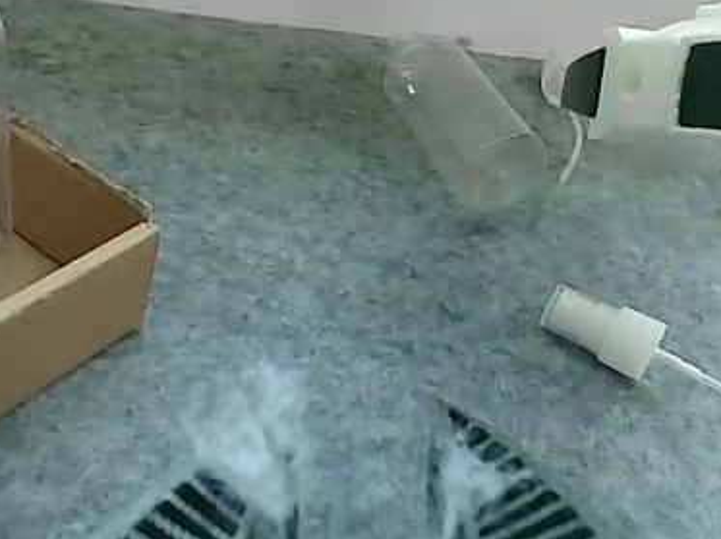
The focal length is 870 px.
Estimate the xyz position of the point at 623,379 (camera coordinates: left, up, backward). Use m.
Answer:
(-0.090, -0.038, -0.300)

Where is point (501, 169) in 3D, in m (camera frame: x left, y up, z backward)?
(-0.062, 0.044, -0.382)

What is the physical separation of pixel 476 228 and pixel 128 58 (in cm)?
17.1

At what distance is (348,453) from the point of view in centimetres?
25.3

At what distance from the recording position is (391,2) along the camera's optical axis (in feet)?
1.526

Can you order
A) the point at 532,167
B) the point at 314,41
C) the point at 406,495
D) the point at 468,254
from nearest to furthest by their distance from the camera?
the point at 406,495, the point at 468,254, the point at 532,167, the point at 314,41

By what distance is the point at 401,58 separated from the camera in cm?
43.6

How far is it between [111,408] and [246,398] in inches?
1.53

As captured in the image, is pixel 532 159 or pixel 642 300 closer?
pixel 642 300

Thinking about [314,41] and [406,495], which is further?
[314,41]

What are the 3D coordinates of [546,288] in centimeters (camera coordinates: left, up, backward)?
(-7.0, -0.7, -32.8)

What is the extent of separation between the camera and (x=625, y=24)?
503 mm

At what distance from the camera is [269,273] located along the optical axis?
0.303m

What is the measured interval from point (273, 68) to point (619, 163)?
166 mm

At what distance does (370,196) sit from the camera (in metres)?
0.348

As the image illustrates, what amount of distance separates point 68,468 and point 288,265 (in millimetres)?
108

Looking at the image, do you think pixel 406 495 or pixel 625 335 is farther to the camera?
pixel 625 335

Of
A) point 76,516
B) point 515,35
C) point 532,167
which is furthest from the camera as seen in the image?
point 515,35

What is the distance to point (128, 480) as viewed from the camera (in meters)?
0.232

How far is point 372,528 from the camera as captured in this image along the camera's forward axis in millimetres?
236

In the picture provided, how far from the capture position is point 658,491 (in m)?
0.266

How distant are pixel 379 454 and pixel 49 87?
212 millimetres

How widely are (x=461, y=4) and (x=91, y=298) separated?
30.9cm
